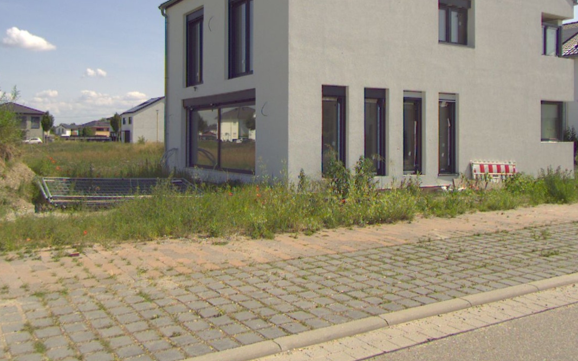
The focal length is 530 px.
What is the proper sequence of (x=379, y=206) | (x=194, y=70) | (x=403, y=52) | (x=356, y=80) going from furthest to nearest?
(x=194, y=70), (x=403, y=52), (x=356, y=80), (x=379, y=206)

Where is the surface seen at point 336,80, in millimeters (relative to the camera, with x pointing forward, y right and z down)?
(13590, 1177, -2450)

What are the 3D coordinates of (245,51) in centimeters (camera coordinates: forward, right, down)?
(1472, -123, -348)

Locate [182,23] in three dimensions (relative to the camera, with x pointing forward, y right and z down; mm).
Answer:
(17747, -3658, -5185)

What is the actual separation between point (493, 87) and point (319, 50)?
6.85 meters

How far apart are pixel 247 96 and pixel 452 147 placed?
6.38 metres

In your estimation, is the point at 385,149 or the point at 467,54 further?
the point at 467,54

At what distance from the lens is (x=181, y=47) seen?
58.4ft

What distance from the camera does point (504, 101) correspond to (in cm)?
1757

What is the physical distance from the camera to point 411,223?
8511 mm

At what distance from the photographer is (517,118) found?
1795cm

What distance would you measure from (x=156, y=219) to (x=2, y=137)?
233 inches

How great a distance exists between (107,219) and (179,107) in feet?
34.4

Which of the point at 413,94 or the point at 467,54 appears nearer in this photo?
the point at 413,94

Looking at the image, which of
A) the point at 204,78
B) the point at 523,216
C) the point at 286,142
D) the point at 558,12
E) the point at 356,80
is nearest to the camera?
the point at 523,216

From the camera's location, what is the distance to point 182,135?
59.7 ft

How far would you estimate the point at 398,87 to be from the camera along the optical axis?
14889mm

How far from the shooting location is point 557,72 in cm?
1909

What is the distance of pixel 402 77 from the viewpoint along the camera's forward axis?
14939 millimetres

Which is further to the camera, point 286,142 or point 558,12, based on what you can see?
point 558,12

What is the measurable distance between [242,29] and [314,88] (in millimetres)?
3084

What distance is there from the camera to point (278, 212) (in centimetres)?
796

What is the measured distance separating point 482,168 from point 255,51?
26.1 feet
